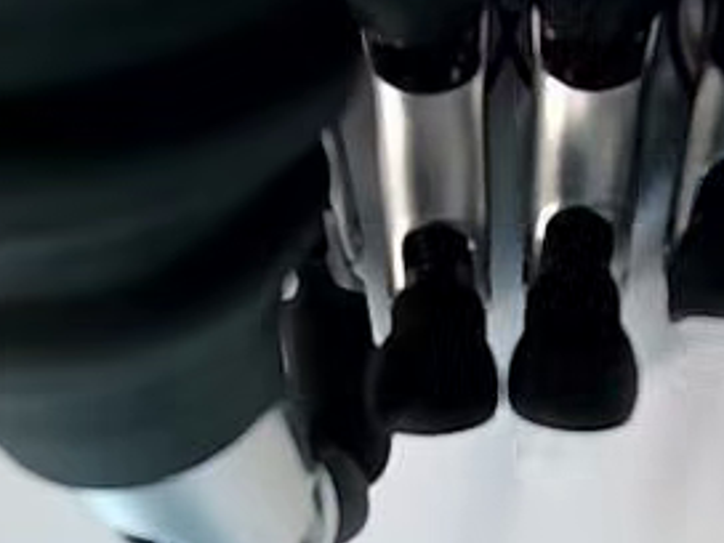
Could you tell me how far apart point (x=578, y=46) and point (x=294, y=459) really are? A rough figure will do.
5 cm
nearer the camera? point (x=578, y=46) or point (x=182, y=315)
point (x=182, y=315)
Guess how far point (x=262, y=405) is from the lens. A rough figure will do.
8 cm
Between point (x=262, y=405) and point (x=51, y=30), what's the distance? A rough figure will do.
4 cm
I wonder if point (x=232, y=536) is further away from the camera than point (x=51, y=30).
yes
